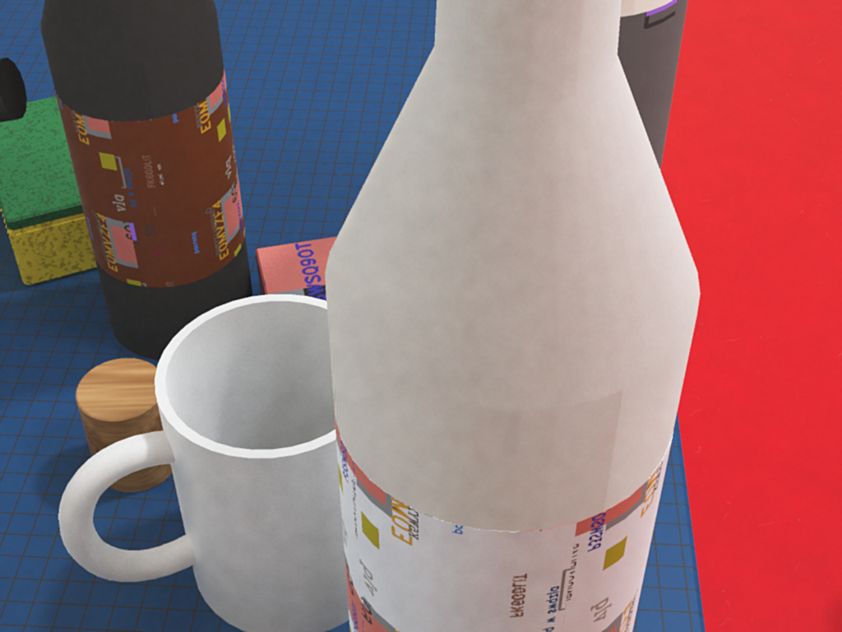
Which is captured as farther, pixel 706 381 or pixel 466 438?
pixel 706 381

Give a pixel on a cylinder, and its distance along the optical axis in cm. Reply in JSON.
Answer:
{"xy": [122, 413], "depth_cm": 42.1}

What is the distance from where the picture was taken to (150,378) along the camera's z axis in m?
0.433

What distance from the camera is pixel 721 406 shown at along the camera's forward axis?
1.692 metres

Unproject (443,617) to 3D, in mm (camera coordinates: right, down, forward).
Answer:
(5, 67, 271)

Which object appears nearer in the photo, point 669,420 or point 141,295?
point 669,420

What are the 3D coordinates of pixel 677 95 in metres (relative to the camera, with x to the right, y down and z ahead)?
(0.476, -0.410, 2.271)

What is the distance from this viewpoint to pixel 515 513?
0.242 meters

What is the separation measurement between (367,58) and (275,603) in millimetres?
363

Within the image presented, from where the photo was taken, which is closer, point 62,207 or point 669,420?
point 669,420

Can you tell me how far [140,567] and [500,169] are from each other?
233 millimetres

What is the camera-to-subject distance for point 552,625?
0.271 m

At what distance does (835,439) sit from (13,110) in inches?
56.07

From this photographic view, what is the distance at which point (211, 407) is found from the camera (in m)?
0.403

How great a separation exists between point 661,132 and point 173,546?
22.7 centimetres

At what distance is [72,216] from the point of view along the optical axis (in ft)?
1.691

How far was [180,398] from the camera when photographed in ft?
1.253

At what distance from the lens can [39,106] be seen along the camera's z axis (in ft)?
1.853
